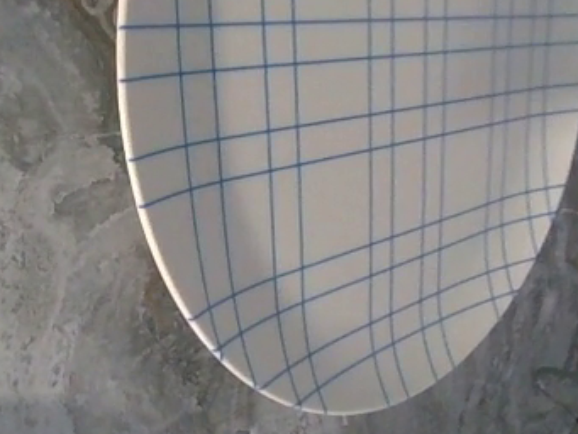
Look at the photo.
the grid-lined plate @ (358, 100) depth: 0.241 metres.
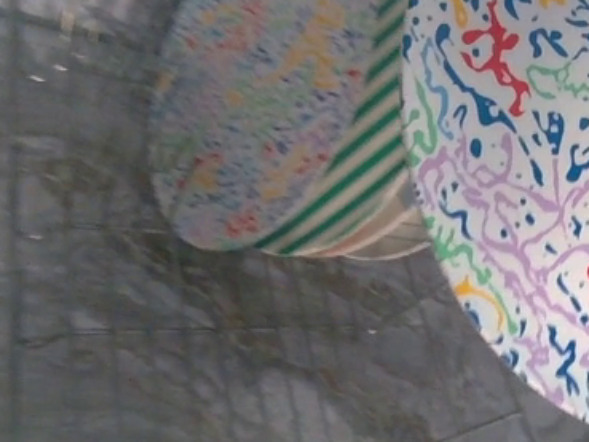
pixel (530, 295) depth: 0.206 metres.
